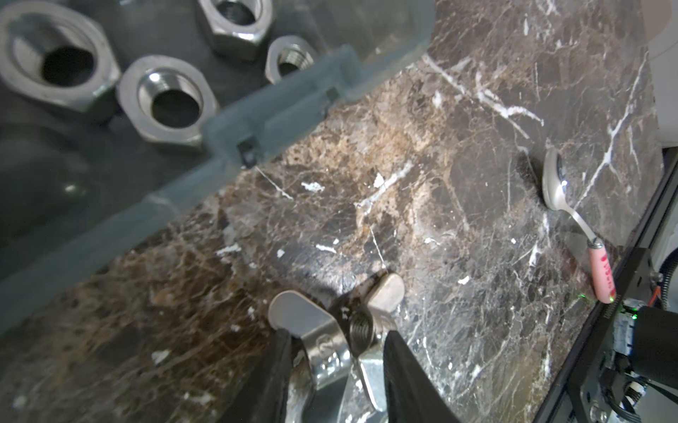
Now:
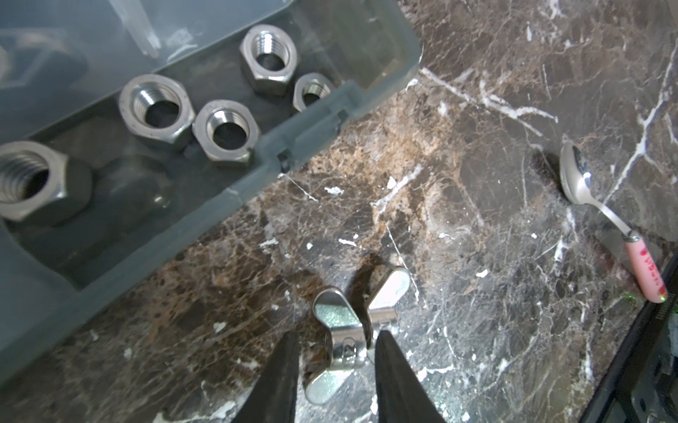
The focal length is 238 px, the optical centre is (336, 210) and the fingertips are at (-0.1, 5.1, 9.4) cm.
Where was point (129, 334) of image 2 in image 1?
[22, 376]
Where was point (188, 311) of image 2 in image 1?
[115, 339]
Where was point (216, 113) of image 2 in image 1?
[153, 75]
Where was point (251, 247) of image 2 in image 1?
[205, 255]
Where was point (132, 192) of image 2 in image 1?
[22, 179]
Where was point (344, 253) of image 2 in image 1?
[322, 261]
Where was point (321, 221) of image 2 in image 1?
[296, 224]
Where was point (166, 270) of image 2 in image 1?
[81, 287]
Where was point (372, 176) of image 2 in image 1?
[358, 171]
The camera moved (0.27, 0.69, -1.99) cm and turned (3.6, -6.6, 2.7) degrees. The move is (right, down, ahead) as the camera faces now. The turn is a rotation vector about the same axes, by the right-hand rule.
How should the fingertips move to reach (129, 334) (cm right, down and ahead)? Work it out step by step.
Match in image 1: (22, 376)
Lens distortion: small
With the camera's turn undone = (22, 376) rotated by (-3.6, 6.6, -2.7) degrees = (83, 389)
Shift in y = 389 - 334 = 55 px
Pixels from centre = 389 - 210 = 179 px
Depth = (focal length · move down - pixels from centre · move ahead) / shift = (238 · 0.69 - 179 · (-1.99)) / 55 = (164.22 - (-356.21)) / 55 = 520.43 / 55 = 9.5 cm
Right of the camera ≈ -8.2 cm
Down from the camera ≈ 4.6 cm
From the fingertips = (right, down, depth) - fingertips = (-8.2, 4.6, 9.5) - (-0.1, 5.1, 9.4) = (-8.1, -0.5, 0.1) cm
Between the fingers? no
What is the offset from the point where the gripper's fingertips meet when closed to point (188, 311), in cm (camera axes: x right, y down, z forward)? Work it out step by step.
Match in image 1: (115, 339)
Lens distortion: small
With the camera's turn undone = (115, 339) rotated by (-3.6, 6.6, -2.7) degrees = (161, 355)
Shift in y = 355 - 311 = 44 px
Pixels from centre = 355 - 210 = 145 px
Depth = (focal length · move down - pixels from centre · move ahead) / shift = (238 · 0.69 - 145 · (-1.99)) / 44 = (164.22 - (-288.55)) / 44 = 452.77 / 44 = 10.3 cm
Right of the camera ≈ -6.4 cm
Down from the camera ≈ 4.1 cm
From the fingertips = (right, down, depth) - fingertips = (-6.4, 4.1, 10.3) - (-0.1, 5.1, 9.4) = (-6.3, -1.0, 0.9) cm
Between the fingers? no
